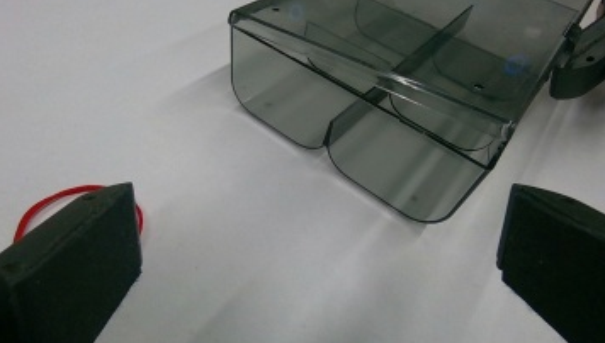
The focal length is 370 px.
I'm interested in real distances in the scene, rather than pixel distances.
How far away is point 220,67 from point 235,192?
9.3cm

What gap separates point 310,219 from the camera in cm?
15.9

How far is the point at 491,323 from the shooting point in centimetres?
14.3

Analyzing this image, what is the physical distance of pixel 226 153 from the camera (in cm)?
17.5

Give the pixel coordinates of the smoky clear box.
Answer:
(400,77)

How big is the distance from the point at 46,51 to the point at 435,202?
22.2 centimetres

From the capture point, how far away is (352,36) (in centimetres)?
25.6

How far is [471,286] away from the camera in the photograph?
0.499 feet

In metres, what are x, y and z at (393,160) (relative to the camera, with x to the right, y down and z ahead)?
(0.037, -0.004, 0.151)

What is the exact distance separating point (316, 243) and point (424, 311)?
0.157 ft

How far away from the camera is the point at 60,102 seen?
17.9cm

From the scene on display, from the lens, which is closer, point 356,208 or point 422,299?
point 422,299

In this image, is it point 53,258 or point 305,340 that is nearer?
point 53,258

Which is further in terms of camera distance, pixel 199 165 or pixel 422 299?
pixel 199 165

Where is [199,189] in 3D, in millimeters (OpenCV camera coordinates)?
(-45, 8, 160)

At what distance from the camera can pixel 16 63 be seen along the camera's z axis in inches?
7.59

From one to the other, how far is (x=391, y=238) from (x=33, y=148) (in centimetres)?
16.4

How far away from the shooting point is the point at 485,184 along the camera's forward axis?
19.1 centimetres
